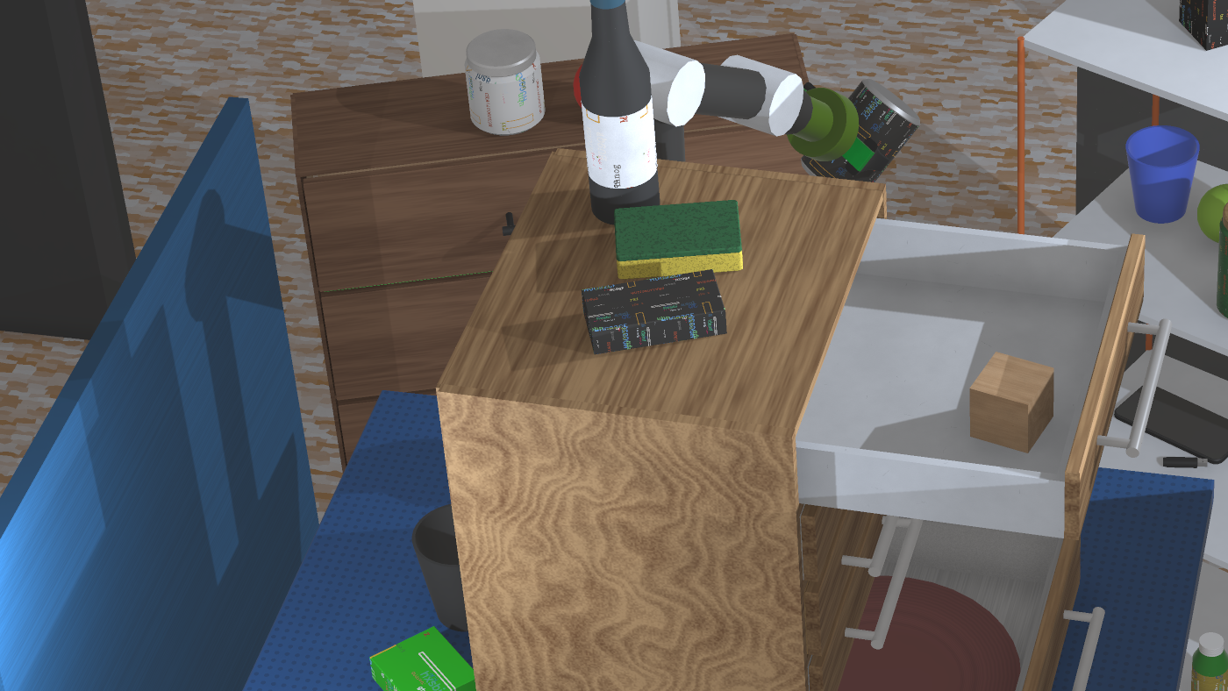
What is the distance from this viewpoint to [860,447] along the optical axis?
116.05 inches

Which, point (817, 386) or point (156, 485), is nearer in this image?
point (817, 386)

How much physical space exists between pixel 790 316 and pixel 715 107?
401 millimetres

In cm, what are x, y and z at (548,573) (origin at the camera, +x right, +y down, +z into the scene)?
(-5.5, 19.3, 301.1)

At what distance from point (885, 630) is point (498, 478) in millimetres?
383

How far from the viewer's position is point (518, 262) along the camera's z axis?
9.981 ft

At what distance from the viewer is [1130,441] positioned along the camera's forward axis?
2.87 metres

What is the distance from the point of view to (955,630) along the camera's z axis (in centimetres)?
324.7

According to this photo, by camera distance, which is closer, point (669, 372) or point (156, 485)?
point (669, 372)

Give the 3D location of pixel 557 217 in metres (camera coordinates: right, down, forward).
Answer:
(-0.049, -0.111, 3.088)

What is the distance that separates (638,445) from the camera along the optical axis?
289.0cm

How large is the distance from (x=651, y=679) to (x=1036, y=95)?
2.61m

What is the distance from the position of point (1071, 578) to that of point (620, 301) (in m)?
0.56

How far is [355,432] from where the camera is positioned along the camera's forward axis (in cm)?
428.1

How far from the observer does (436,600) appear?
10.857 ft

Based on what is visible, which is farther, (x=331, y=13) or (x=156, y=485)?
(x=331, y=13)

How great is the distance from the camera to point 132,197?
5459 mm
